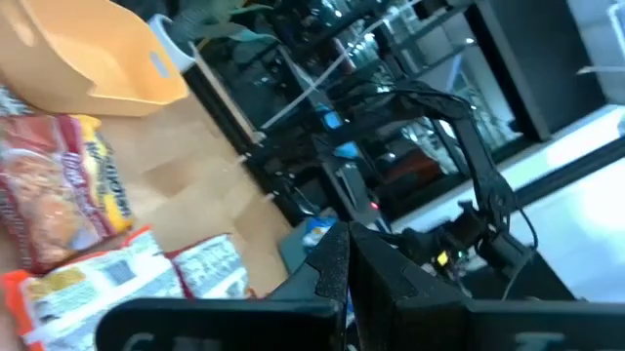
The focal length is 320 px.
Prompt: Distance from camera: which is greater, the spot at [316, 182] or the spot at [14, 149]?
Response: The spot at [316, 182] is deeper.

Prompt: Checking: how far is the spot at [568, 229] from my camera right now? Round it.
Response: I'd say 109 in.

Prompt: How far off is the spot at [190, 54] from whoever took this picture? Round it.
Response: I'd say 24 in.

Prompt: Is the spot at [141, 57] set back farther from the camera than the spot at [81, 105]?
Response: yes

Prompt: What's the camera depth reading for the spot at [26, 100]? Round it.
Response: Roughly 13 in from the viewpoint.

